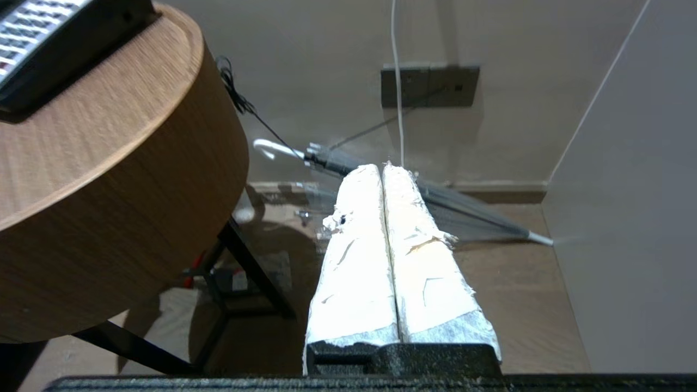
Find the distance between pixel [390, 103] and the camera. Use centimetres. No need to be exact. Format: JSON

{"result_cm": 68}

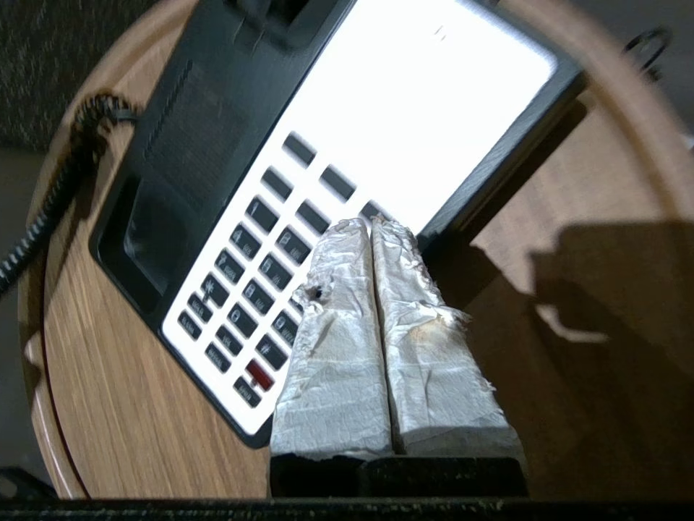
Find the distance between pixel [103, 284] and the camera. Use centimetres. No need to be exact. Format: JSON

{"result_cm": 29}

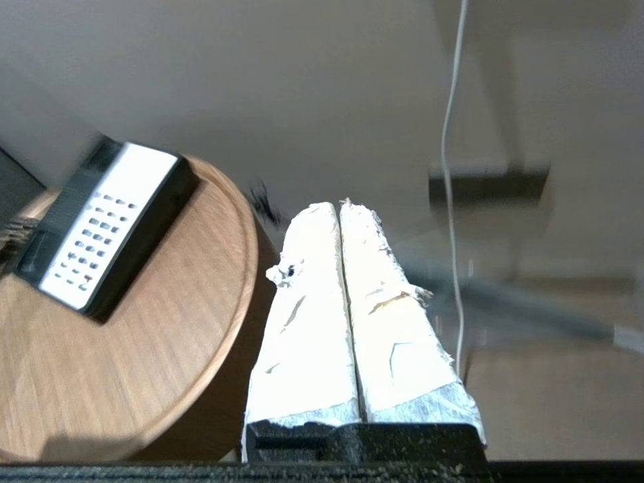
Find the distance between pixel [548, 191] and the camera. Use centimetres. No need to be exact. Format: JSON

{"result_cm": 69}

